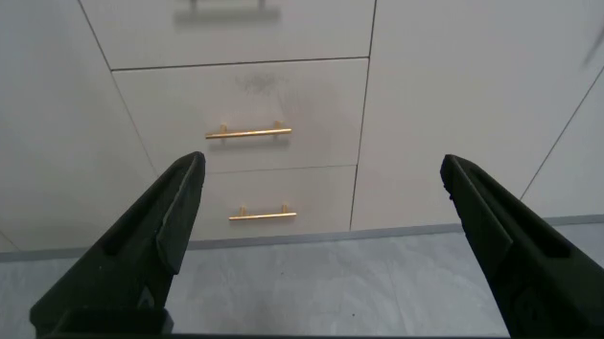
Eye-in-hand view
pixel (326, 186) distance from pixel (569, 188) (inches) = 25.2
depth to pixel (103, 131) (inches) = 22.7
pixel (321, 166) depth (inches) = 26.9
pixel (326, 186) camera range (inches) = 28.8
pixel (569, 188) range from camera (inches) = 31.7
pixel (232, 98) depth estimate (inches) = 21.7
